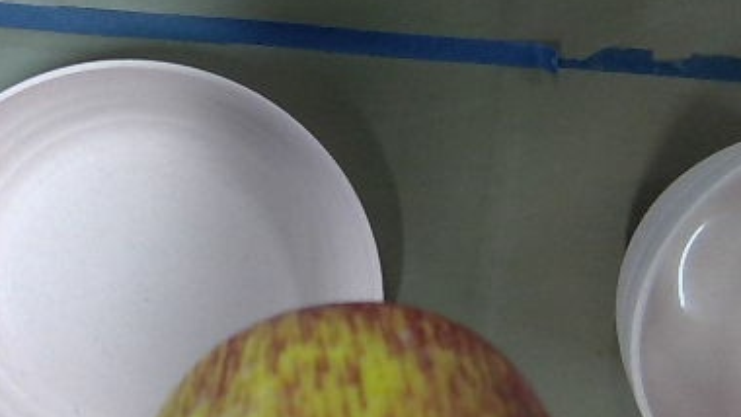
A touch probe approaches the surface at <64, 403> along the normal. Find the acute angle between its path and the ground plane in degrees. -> 82 deg
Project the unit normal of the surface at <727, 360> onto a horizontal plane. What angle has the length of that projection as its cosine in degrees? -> 88 deg
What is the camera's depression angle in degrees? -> 73 deg
